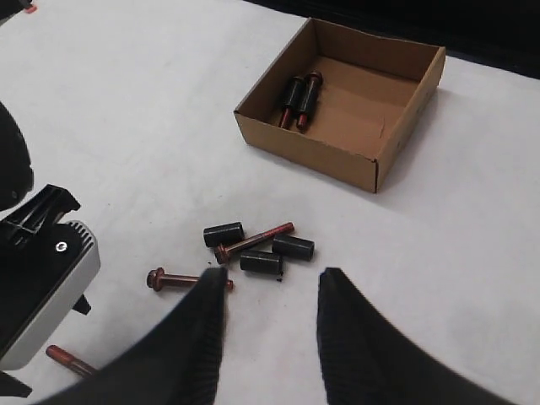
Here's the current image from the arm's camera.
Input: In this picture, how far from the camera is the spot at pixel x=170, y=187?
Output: Looks like 41.7 centimetres.
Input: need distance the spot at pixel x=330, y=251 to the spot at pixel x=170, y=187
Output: Approximately 17.4 centimetres.
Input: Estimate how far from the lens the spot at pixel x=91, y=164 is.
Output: Maybe 45.1 centimetres.
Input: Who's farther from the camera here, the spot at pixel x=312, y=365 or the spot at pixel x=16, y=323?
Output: The spot at pixel x=312, y=365.
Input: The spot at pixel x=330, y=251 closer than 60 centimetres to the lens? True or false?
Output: True
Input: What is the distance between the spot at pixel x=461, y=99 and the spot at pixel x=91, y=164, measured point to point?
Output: That's roughly 38.9 centimetres.
